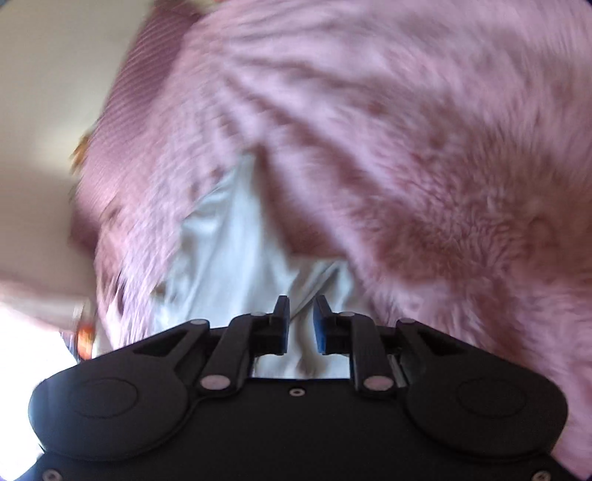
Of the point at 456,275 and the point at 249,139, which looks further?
the point at 249,139

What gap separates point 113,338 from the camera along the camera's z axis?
3.677 ft

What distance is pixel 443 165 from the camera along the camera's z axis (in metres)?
0.12

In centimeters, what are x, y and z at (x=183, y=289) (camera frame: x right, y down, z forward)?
(-17.6, 7.7, 39.5)

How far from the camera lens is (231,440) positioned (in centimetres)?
4.0

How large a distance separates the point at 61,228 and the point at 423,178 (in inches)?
103.42

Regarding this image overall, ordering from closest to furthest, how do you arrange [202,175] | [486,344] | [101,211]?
[486,344], [202,175], [101,211]

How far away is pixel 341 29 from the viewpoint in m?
0.23

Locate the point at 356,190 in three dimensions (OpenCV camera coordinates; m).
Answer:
(0.039, -0.033, 0.176)

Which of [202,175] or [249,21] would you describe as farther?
[249,21]

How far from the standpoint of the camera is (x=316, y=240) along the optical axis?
198 millimetres

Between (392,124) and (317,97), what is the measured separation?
0.349ft

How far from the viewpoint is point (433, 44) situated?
0.13 meters

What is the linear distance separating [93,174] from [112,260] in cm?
66.8

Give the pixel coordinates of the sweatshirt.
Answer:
(229, 252)

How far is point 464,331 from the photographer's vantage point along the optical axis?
0.344 feet

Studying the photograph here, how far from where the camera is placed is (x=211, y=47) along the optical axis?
3.284ft

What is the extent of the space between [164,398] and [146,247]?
0.94 meters
